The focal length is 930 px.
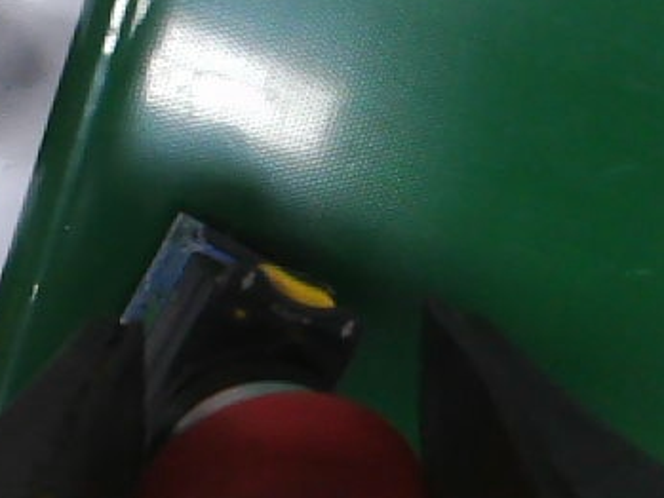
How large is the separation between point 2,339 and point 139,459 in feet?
0.23

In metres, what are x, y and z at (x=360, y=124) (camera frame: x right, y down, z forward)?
(0.006, -0.025, 0.186)

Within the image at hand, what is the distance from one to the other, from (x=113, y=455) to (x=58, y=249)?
0.08 m

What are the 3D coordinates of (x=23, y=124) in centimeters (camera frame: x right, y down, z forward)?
(-7.9, -3.2, 23.4)

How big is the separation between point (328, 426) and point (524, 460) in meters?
0.03

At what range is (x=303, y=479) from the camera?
0.374 ft

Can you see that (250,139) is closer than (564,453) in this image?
No

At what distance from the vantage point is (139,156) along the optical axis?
0.578 ft

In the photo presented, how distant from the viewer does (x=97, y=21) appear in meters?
0.17

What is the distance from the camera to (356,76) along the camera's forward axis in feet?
0.60

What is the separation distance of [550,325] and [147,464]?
4.36 inches

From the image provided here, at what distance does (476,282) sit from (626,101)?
0.162ft

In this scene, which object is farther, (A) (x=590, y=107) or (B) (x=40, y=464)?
(A) (x=590, y=107)

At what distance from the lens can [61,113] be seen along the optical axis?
17.5 centimetres

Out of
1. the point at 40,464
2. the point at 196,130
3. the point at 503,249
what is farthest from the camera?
the point at 503,249

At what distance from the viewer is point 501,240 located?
0.20m

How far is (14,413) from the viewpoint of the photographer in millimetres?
95

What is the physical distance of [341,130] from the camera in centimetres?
18.5

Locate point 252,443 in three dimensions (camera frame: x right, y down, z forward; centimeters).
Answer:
(-1.0, 2.3, 11.4)

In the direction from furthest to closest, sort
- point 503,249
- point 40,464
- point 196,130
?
point 503,249 → point 196,130 → point 40,464

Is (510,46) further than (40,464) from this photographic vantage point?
Yes

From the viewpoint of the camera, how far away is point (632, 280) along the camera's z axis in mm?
209
